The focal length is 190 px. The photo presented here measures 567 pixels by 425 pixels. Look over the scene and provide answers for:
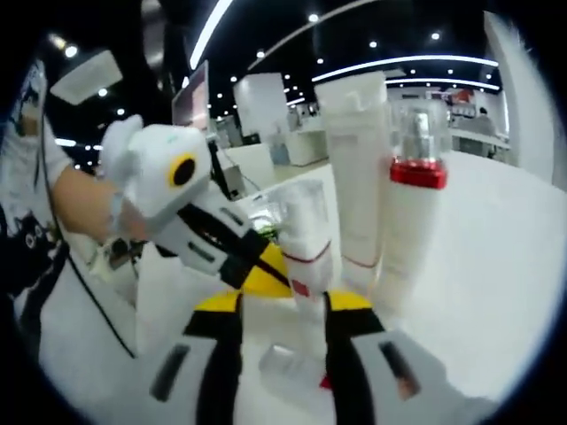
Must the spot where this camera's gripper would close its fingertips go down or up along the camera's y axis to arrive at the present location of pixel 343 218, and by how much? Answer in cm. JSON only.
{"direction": "up", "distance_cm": 5.0}

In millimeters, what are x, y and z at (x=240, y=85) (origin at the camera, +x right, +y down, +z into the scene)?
(-1022, -2975, 3554)

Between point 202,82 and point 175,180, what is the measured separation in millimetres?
491

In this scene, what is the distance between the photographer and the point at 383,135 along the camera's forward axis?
0.323 ft

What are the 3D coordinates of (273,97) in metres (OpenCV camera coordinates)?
(-0.250, -2.677, 3.776)

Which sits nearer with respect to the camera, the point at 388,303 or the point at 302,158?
the point at 388,303

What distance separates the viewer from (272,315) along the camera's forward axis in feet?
0.531

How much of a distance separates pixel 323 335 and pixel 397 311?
2.75 inches

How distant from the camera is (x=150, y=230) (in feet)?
0.391

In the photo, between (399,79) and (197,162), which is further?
(399,79)

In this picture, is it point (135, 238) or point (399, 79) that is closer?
point (135, 238)

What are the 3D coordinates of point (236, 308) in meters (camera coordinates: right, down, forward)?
(-0.025, 0.051, 0.086)

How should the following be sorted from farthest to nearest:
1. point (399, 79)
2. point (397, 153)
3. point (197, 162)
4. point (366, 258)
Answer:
1. point (399, 79)
2. point (366, 258)
3. point (197, 162)
4. point (397, 153)

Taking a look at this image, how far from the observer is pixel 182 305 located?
0.187m

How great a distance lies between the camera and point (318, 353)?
116 millimetres

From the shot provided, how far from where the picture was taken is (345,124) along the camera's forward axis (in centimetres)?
11.5

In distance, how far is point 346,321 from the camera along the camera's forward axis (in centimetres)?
7.0

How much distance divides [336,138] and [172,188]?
12.4cm

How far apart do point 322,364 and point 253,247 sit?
4.59 inches

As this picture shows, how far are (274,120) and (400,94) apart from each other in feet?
11.668

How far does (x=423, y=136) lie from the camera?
0.241 feet

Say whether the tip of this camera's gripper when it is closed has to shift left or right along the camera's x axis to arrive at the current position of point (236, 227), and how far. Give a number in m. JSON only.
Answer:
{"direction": "left", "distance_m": 0.054}

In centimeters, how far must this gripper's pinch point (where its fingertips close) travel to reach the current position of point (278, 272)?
2.8

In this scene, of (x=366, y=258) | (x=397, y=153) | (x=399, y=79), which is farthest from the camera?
(x=399, y=79)

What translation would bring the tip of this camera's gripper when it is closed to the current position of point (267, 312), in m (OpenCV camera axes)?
(-0.028, 0.046, 0.039)

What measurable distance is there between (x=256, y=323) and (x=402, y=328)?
0.136m

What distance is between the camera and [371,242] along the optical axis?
13.6cm
